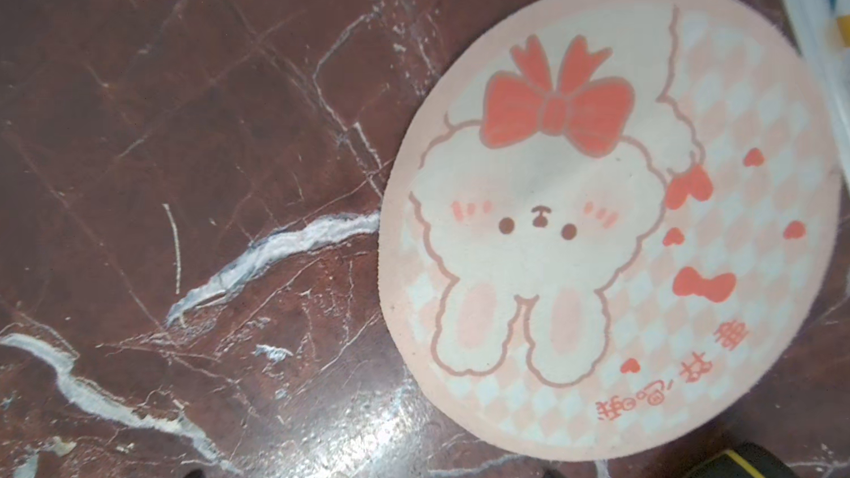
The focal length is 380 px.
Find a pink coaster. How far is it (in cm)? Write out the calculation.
Pixel: (609, 214)
Endpoints: (409, 128), (807, 310)
Span in the image = √((807 - 409)² + (310 - 128)²) = 438 px
Actual span ≈ 18.0 cm
Depth = focal length · actual span / span in the image = 380 · 18.0 / 438 = 15.6 cm
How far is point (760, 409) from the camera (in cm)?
17.2
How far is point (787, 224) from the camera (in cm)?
15.1
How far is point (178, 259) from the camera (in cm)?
15.2
